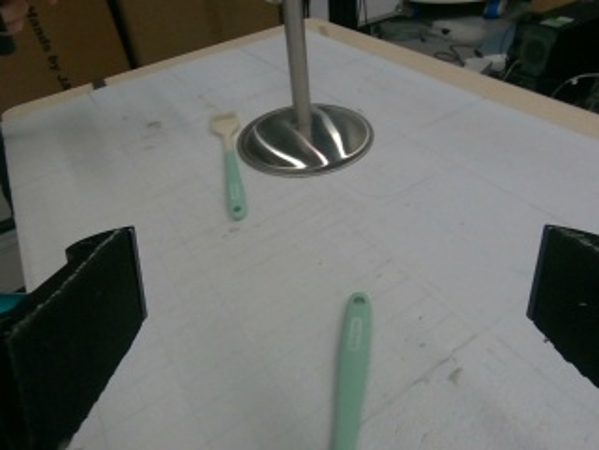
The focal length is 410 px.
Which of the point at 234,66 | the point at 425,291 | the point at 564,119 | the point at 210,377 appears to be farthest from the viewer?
the point at 234,66

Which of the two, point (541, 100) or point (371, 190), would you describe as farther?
point (541, 100)

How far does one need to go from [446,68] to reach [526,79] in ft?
4.018

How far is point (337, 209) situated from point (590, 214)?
19.7 cm

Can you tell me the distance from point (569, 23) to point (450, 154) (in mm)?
1412

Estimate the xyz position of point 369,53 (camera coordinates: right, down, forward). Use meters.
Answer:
(0.105, -0.257, 0.610)

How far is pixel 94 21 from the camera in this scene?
166.3cm

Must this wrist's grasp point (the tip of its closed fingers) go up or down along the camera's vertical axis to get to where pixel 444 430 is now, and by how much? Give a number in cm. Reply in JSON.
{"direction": "down", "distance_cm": 10.0}

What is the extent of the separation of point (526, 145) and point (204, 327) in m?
0.343

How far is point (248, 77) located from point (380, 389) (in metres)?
0.480

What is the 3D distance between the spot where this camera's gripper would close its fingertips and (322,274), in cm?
18.8

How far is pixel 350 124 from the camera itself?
44.3cm

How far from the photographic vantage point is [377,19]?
2415mm

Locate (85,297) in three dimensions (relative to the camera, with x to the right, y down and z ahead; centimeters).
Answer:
(-3.3, 1.1, 6.2)

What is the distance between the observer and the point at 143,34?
1.703 m

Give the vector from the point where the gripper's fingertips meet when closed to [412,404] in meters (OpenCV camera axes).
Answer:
(0.055, 0.092, 0.111)

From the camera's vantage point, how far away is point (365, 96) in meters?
0.506

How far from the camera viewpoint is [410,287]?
28.3cm

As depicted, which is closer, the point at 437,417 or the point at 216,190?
the point at 437,417

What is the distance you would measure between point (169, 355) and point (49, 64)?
1.873 metres

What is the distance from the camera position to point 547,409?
8.48 inches

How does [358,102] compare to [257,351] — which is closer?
[257,351]

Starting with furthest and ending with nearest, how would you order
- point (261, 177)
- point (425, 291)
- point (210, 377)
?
point (261, 177), point (425, 291), point (210, 377)

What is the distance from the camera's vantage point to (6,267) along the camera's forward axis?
121.9 cm

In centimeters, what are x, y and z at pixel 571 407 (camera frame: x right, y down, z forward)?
(14.3, 9.6, 21.5)

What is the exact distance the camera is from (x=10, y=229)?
1.348m

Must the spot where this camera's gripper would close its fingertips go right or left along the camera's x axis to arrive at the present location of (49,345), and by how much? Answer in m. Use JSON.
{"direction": "left", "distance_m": 0.041}
